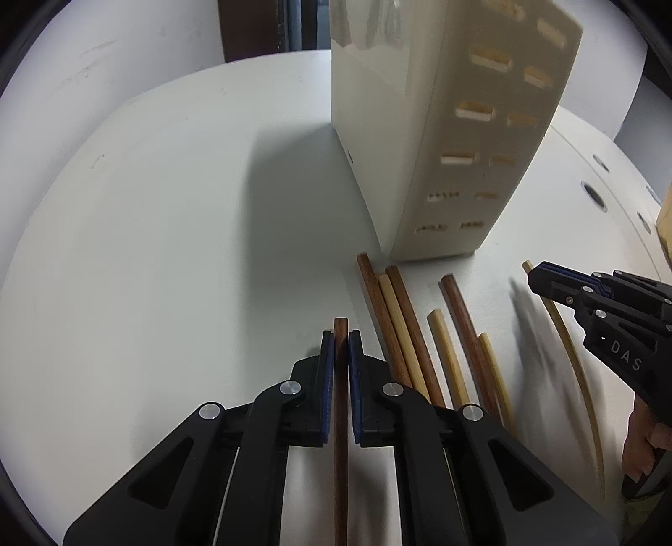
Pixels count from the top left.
Checking the surface at x=155, y=302 against the dark brown chopstick at x=341, y=462, the farther from the camera turns out to be the surface at x=155, y=302.
The camera sees the cream slotted utensil holder at x=441, y=147 at a depth of 10.0 centimetres.
Measured point to point, the dark brown chopstick at x=341, y=462 and the cream slotted utensil holder at x=441, y=147 are 15.5 centimetres apart.
The picture puts the surface at x=256, y=131 at a depth of 25.4 centimetres.
The picture puts the surface at x=344, y=384 at a depth of 11.6 centimetres.
The real-world distance between the surface at x=290, y=484 and the surface at x=364, y=188 is approximately 19.4 centimetres.
From the viewpoint of this photo, the surface at x=143, y=376 is 11.9 centimetres away.
The surface at x=431, y=265 sits 16.8 centimetres from the camera.
